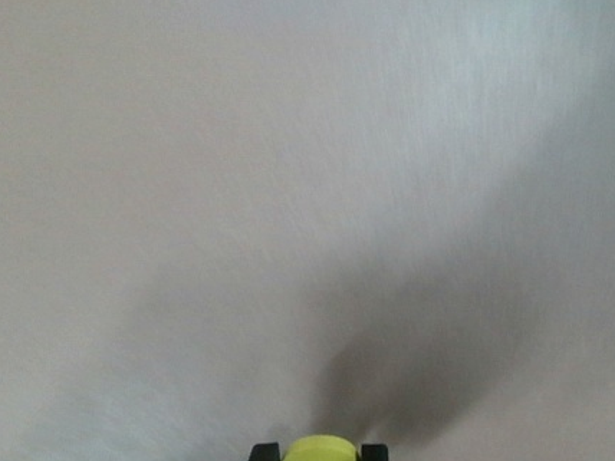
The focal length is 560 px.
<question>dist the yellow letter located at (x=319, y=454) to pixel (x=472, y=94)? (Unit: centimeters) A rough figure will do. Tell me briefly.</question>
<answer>distance from the yellow letter located at (x=319, y=454) to pixel (x=472, y=94) is roughly 12 cm</answer>
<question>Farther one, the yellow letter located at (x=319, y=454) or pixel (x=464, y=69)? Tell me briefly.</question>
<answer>For the yellow letter located at (x=319, y=454) versus pixel (x=464, y=69), the deeper object is pixel (x=464, y=69).</answer>
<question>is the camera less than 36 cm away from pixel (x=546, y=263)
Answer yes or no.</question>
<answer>Yes</answer>
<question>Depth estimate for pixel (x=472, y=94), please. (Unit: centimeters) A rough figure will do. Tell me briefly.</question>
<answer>From the lens, pixel (x=472, y=94) is about 17 cm away.</answer>
